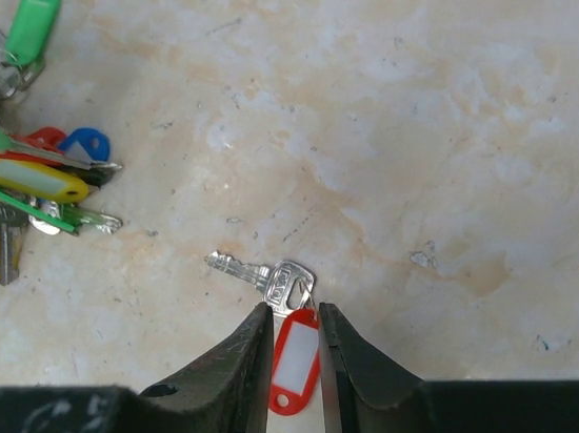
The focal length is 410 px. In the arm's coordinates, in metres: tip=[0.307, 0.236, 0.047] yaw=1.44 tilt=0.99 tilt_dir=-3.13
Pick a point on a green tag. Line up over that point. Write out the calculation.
Green tag: pixel (24, 42)
Spot straight below the gripper: (314, 309)
Error right in the picture ≈ -0.160 m
Error up in the picture ≈ 0.140 m
Picture right, in the arm's axes = (cos(yaw), sin(yaw)) = (cos(1.44), sin(1.44)) = (0.130, 0.991)
Picture up, in the arm's axes = (-sin(yaw), cos(yaw)) = (-0.991, 0.130)
Move = error right · picture right + error up · picture up = -0.160 · (0.130, 0.991) + 0.140 · (-0.991, 0.130) = (-0.160, -0.140) m
New position = tip + move = (0.307, 0.236) + (-0.160, -0.140) = (0.147, 0.096) m
Length of the move = √((-0.160)² + (-0.140)²) = 0.213 m
Lined up before the move (within 0.02 m)? 0.213 ≥ 0.02, so no
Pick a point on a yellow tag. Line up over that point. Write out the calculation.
Yellow tag: pixel (36, 179)
Spot straight below the gripper: (314, 309)
Error right in the picture ≈ -0.117 m
Error up in the picture ≈ 0.055 m
Picture right, in the arm's axes = (cos(yaw), sin(yaw)) = (cos(1.44), sin(1.44)) = (0.130, 0.991)
Picture up, in the arm's axes = (-sin(yaw), cos(yaw)) = (-0.991, 0.130)
Move = error right · picture right + error up · picture up = -0.117 · (0.130, 0.991) + 0.055 · (-0.991, 0.130) = (-0.070, -0.109) m
New position = tip + move = (0.307, 0.236) + (-0.070, -0.109) = (0.237, 0.127) m
Length of the move = √((-0.070)² + (-0.109)²) = 0.130 m
Lined up before the move (within 0.02 m)? 0.130 ≥ 0.02, so no
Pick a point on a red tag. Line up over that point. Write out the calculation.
Red tag: pixel (295, 352)
Spot straight below the gripper: (314, 309)
Error right in the picture ≈ -0.009 m
Error up in the picture ≈ -0.019 m
Picture right, in the arm's axes = (cos(yaw), sin(yaw)) = (cos(1.44), sin(1.44)) = (0.130, 0.991)
Picture up, in the arm's axes = (-sin(yaw), cos(yaw)) = (-0.991, 0.130)
Move = error right · picture right + error up · picture up = -0.009 · (0.130, 0.991) + (-0.019) · (-0.991, 0.130) = (0.018, -0.011) m
New position = tip + move = (0.307, 0.236) + (0.018, -0.011) = (0.325, 0.225) m
Length of the move = √(0.018² + (-0.011)²) = 0.021 m
Lined up before the move (within 0.02 m)? 0.021 ≥ 0.02, so no
